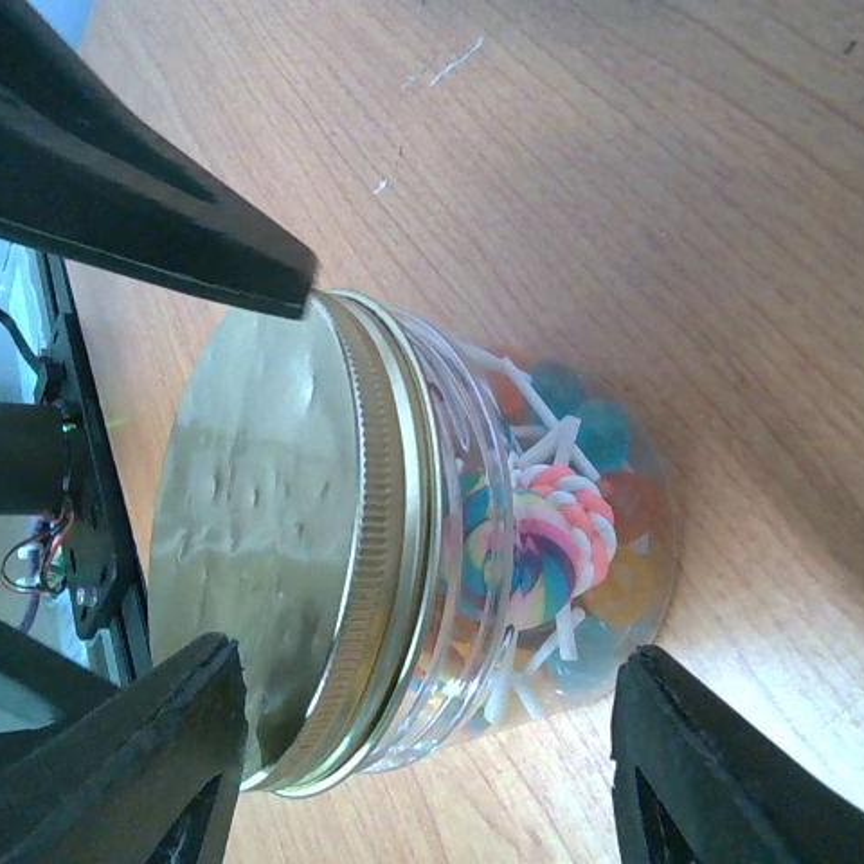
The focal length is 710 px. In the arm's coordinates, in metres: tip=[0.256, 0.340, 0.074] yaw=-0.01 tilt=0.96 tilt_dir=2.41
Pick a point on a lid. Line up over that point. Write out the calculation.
Lid: pixel (288, 512)
Going straight down, the gripper lands at: (435, 680)
Offset right in the picture ≈ -0.016 m
Offset up in the picture ≈ 0.022 m
Picture right, in the arm's axes = (cos(yaw), sin(yaw)) = (cos(-0.01), sin(-0.01)) = (1.000, -0.010)
Picture up, in the arm's axes = (-sin(yaw), cos(yaw)) = (0.010, 1.000)
Move = offset right · picture right + offset up · picture up = -0.016 · (1.000, -0.010) + 0.022 · (0.010, 1.000) = (-0.016, 0.022) m
Goal = tip + move = (0.256, 0.340) + (-0.016, 0.022) = (0.240, 0.362) m
Distance to move = √((-0.016)² + 0.022²) = 0.027 m
Already lined up (within 0.02 m)? 0.027 ≥ 0.02, so no
